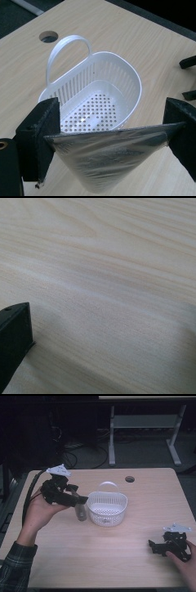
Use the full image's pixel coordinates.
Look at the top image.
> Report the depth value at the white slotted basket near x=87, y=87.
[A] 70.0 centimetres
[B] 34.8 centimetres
B
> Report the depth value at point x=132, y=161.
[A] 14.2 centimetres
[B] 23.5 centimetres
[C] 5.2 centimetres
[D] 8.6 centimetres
D
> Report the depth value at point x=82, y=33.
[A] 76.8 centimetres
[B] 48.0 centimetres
B
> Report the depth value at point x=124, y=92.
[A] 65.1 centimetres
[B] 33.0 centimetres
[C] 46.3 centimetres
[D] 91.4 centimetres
B
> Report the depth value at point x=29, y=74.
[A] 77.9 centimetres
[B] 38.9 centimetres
B
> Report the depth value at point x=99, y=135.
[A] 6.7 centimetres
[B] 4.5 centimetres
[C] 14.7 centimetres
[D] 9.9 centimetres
A
